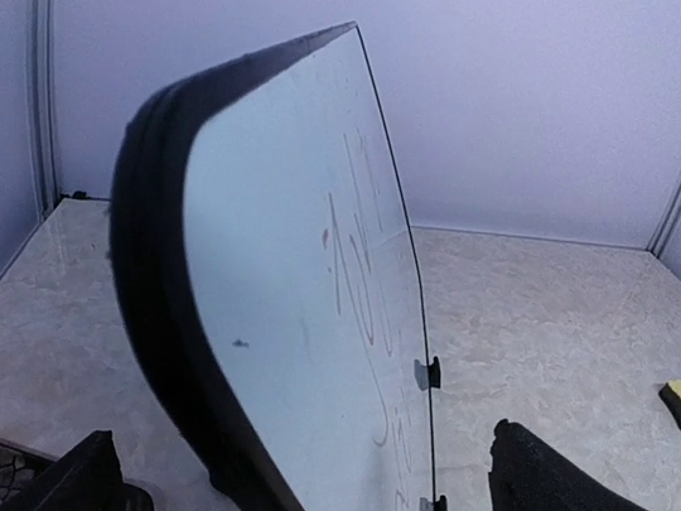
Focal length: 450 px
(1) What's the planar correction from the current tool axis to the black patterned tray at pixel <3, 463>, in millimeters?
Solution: left 205 mm; down 155 mm
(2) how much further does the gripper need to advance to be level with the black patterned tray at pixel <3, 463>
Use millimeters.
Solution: 78 mm
